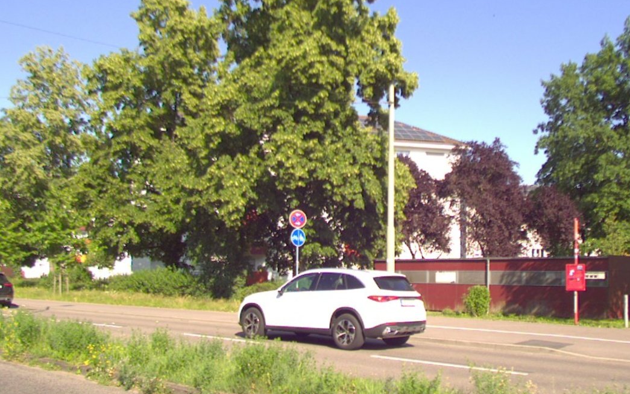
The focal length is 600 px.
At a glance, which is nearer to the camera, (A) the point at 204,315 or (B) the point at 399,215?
(A) the point at 204,315

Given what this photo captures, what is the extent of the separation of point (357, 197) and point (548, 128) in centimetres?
3374

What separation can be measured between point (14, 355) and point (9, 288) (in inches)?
743

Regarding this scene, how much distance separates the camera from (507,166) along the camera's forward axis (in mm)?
35379

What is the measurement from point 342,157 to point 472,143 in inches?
485

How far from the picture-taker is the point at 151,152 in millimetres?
36491

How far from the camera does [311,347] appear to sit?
12.4 m

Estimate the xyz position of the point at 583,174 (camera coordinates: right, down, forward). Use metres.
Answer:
(25.40, -2.12, 55.82)

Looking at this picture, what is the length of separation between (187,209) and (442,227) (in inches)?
595

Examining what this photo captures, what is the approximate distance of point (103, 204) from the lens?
35239 millimetres

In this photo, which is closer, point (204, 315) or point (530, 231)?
point (204, 315)

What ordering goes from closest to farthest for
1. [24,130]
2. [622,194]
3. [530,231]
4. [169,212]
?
[169,212], [530,231], [24,130], [622,194]

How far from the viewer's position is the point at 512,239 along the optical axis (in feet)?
117

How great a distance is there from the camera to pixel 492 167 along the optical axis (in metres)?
35.6

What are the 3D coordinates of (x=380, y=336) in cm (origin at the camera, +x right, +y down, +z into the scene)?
(127, 260, 1126)

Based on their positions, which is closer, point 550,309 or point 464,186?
point 550,309

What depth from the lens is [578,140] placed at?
171 feet

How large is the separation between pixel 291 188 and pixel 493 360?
56.5 ft

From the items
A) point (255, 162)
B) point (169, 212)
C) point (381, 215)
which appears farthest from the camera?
point (169, 212)

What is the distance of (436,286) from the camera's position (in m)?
11.9

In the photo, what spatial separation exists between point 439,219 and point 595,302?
650 inches

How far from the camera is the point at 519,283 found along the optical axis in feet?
74.4

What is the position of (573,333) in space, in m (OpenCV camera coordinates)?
(6.51, 3.32, 14.52)
